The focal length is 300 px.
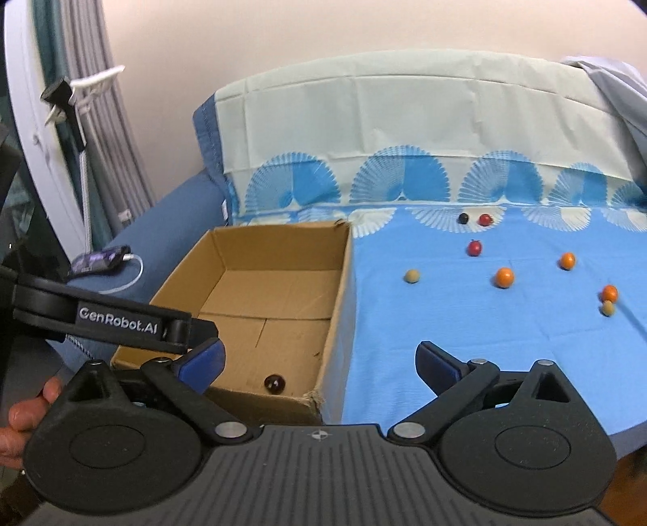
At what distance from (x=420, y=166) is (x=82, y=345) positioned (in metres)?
0.831

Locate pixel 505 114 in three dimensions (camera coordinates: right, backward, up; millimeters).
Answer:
(494, -619, 419)

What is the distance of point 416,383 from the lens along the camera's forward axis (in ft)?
1.248

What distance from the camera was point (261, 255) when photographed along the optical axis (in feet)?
1.939

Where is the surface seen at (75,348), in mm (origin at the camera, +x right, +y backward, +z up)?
(-372, -334, -116)

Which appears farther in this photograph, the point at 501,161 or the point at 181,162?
the point at 181,162

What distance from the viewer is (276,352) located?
440 millimetres

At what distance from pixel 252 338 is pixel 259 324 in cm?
3.0

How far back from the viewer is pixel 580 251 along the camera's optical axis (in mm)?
511

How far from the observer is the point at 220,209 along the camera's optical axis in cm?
79.5

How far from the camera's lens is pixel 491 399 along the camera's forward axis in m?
0.077

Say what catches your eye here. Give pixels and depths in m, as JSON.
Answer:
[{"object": "blue cloth", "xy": [465, 324], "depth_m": 0.447}]

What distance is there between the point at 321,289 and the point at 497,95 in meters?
0.688

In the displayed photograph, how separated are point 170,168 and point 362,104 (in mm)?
798

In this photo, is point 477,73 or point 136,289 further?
point 477,73

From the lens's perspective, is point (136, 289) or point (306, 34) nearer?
point (136, 289)

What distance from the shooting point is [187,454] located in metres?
0.047

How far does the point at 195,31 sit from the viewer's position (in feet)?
2.355
